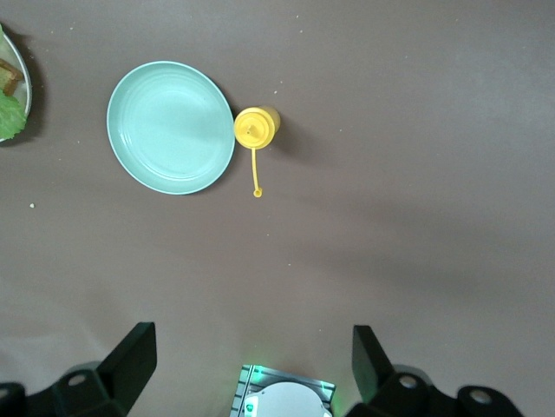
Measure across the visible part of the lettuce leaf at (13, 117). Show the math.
True span ≈ 6.0 cm
Edge pixels: (13, 97), (13, 136)
Apparent span = 136 - 97 = 39 px
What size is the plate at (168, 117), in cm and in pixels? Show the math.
True span ≈ 19.9 cm
Edge pixels: (122, 79), (219, 176)
Apparent span = √((219 - 122)² + (176 - 79)²) = 137 px
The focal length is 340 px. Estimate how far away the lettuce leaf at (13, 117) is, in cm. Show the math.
Distance = focal length · true span / apparent span = 340 · 6.0 / 39 = 52.3 cm
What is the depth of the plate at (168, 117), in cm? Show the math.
Distance = focal length · true span / apparent span = 340 · 19.9 / 137 = 49.4 cm
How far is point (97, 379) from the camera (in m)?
0.109
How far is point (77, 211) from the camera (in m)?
0.594
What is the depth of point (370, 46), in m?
0.477
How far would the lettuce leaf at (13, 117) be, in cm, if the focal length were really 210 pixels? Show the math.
Distance = focal length · true span / apparent span = 210 · 6.0 / 39 = 32.3 cm
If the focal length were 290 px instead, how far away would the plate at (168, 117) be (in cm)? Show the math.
Distance = focal length · true span / apparent span = 290 · 19.9 / 137 = 42.1 cm
